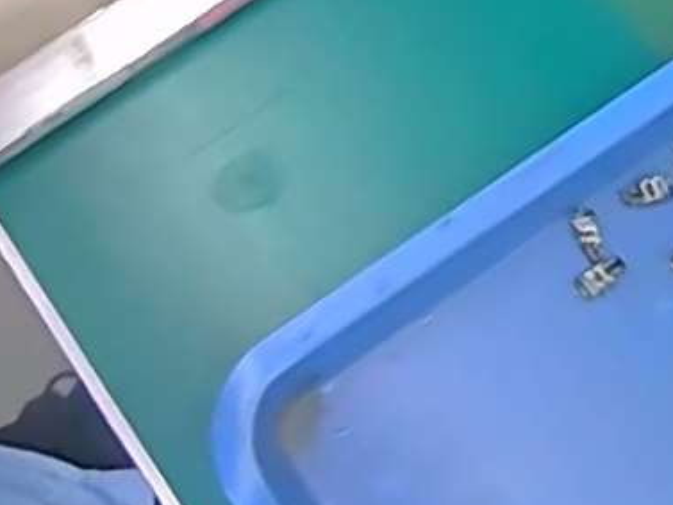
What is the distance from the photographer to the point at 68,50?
49.1 centimetres

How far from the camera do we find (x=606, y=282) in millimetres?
475

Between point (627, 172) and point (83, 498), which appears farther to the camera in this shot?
point (83, 498)

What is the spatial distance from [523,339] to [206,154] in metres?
0.172

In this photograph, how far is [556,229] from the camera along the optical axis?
0.482 m

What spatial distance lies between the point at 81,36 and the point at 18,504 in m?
0.263

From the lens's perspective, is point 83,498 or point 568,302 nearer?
point 568,302

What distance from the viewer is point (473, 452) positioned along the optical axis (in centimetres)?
47.0

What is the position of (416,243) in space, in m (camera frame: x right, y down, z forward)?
(0.035, -0.004, 0.454)

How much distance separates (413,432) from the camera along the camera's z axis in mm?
474

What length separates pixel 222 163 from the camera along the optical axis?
50.1 cm

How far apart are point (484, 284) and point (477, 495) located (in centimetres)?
9.3

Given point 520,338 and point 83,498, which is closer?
point 520,338

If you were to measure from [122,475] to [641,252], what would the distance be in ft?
1.135

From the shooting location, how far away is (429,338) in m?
0.479

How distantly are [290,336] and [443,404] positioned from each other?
80 millimetres

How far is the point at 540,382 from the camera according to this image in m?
0.472

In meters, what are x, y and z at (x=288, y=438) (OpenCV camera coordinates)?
(-0.021, 0.082, 0.472)

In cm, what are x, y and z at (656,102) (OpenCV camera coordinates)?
(14.1, -6.6, 46.1)

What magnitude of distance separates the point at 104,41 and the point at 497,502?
0.907 ft

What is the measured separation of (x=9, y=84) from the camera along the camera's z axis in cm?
49.3
